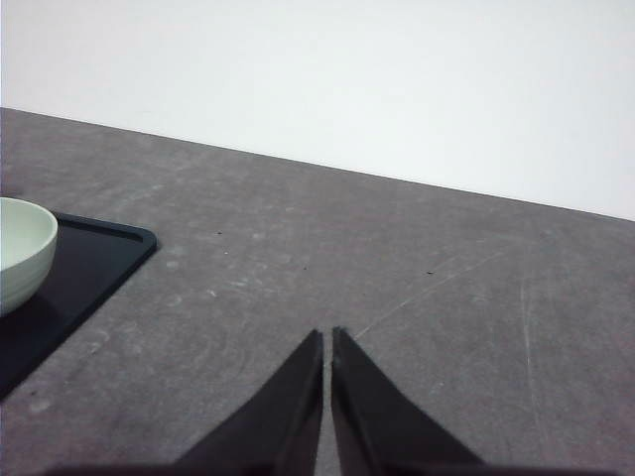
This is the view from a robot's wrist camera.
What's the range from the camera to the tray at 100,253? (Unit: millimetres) 407 mm.
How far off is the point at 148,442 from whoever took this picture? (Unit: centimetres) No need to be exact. 25 cm or so.
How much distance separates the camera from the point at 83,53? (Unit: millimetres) Somewhere near 715 mm.
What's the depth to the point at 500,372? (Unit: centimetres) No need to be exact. 35 cm, roughly.
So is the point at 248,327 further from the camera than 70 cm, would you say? no
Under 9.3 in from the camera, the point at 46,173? no
